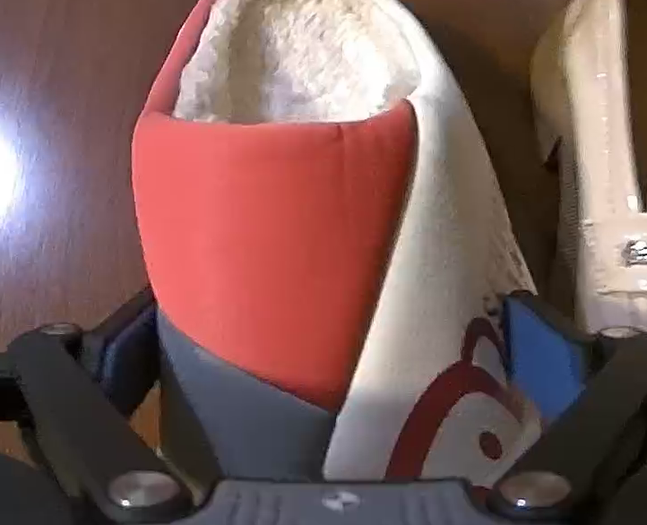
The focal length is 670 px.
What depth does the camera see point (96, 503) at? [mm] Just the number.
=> 62
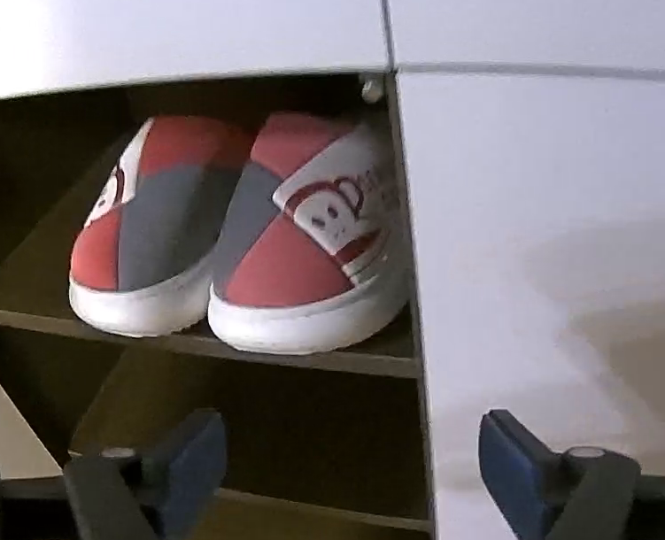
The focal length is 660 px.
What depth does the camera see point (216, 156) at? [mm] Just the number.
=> 383
